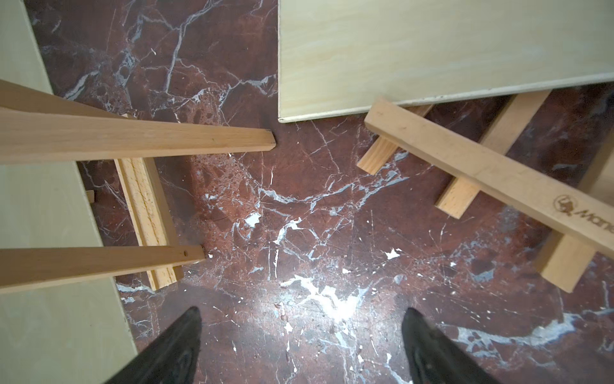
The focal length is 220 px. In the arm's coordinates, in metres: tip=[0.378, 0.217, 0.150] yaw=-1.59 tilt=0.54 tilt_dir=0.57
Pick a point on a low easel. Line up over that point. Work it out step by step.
Low easel: at (481, 173)
Going straight down, the gripper lands at: (343, 241)
Offset right in the image ~ 0.100 m
Offset up in the image ~ 0.063 m
Image right, in the arm's axes = (cos(yaw), sin(yaw)) = (cos(-1.59), sin(-1.59)) = (-0.019, -1.000)
Image up, in the arm's axes = (-sin(yaw), cos(yaw)) = (1.000, -0.019)
Move = offset right * image right + offset up * image up = 0.100 * (-0.019, -1.000) + 0.063 * (1.000, -0.019) = (0.061, -0.101) m
Target = tip + move = (0.378, 0.217) + (0.061, -0.101) = (0.439, 0.116) m
Distance to move = sqrt(0.061**2 + (-0.101)**2) = 0.118 m
Lined up before the move (within 0.02 m)? 0.118 >= 0.02, so no
